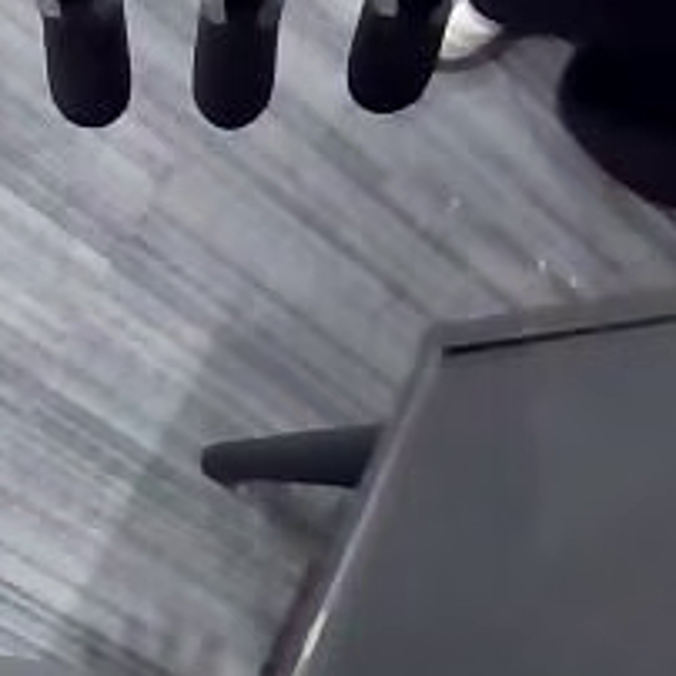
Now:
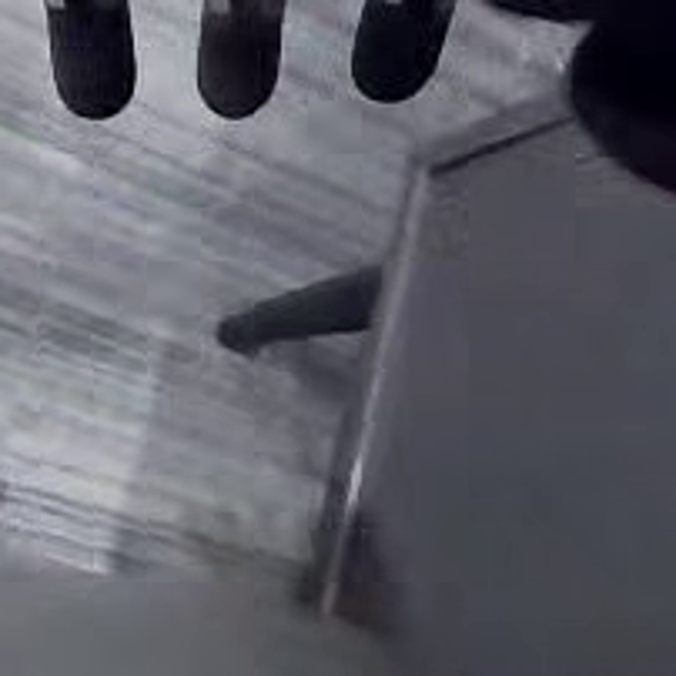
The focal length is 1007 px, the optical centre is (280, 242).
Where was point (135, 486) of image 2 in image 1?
[87, 592]
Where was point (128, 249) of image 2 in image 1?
[134, 352]
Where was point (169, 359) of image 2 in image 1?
[148, 472]
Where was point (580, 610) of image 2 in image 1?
out of view
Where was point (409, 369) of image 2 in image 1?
[391, 536]
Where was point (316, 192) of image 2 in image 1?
[324, 337]
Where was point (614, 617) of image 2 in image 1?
out of view
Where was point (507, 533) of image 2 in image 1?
out of view
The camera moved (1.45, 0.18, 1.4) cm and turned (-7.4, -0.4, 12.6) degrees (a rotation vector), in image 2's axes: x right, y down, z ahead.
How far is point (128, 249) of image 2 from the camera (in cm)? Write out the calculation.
Same point in image 1: (134, 352)
Lens distortion: small
Without the rotation = (134, 352) rotated by (7.4, 0.4, -12.6) degrees = (155, 251)
Parallax in x = 155 − 128 = 27 px
Pixels from centre = 155 − 280 = -125 px
Depth = (focal length × move right − pixels from centre × move ahead) / parallax = (1007 × 1.45 − (-125) × 1.4) / 27 = (1460.15 − (-175)) / 27 = 1635.15 / 27 = 60.6 cm
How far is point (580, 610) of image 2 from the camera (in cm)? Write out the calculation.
Same point in image 1: out of view, so can't triangulate
Depth ≈ 28.2 cm
